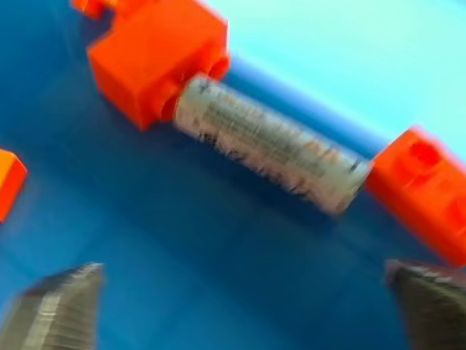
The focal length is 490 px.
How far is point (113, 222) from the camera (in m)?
0.12
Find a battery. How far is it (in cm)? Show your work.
Pixel: (312, 168)
Edges: (181, 94), (356, 192)
Size in pixels = sqrt((356 - 181)^2 + (192 - 94)^2) = 201 px
Real size: about 4.8 cm
Distance from the camera = focal length * real size / size in pixels = 490 * 4.8 / 201 = 11.7 cm
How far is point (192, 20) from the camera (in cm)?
12.6
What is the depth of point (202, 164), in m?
0.13
